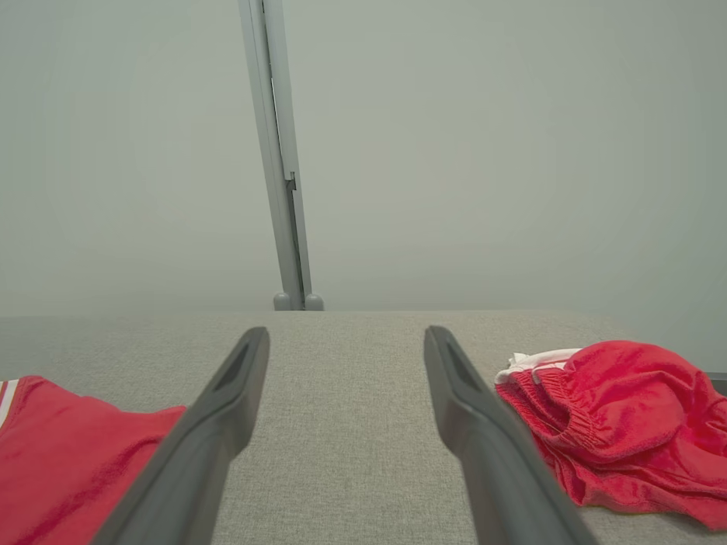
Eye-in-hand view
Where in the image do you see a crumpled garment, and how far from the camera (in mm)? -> column 641, row 427, 264 millimeters
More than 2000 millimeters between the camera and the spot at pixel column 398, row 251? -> no
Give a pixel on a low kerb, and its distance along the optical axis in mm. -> not in the image
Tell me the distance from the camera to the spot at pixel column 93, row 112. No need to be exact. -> 729 millimeters
